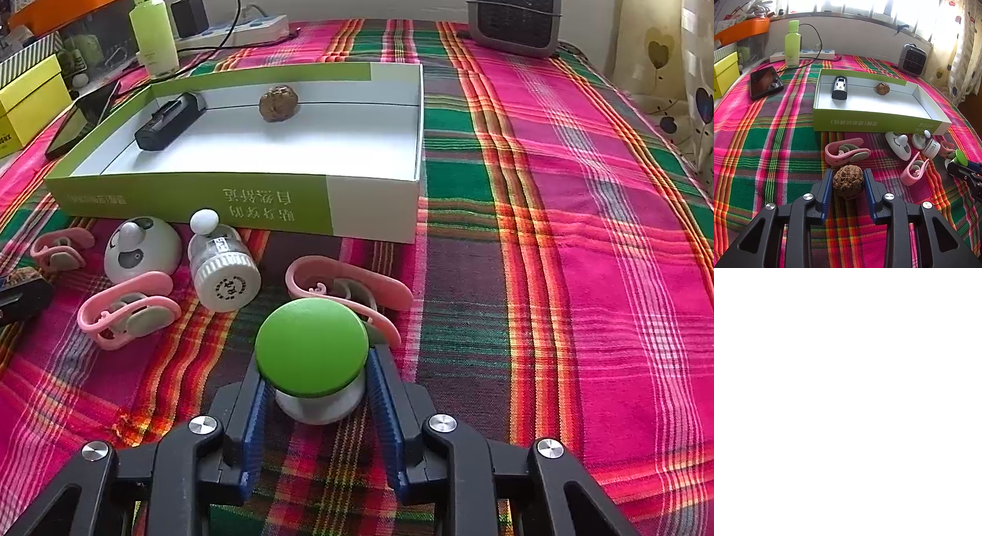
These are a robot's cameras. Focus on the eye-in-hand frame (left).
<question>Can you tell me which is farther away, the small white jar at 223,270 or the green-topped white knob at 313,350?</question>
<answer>The small white jar sits farther back.</answer>
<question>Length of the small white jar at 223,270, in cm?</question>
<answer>My estimate is 4.5 centimetres.</answer>
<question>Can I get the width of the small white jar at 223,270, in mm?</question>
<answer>Somewhere near 25 millimetres.</answer>
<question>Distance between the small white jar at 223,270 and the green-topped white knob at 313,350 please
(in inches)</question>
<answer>Around 2.1 inches.</answer>
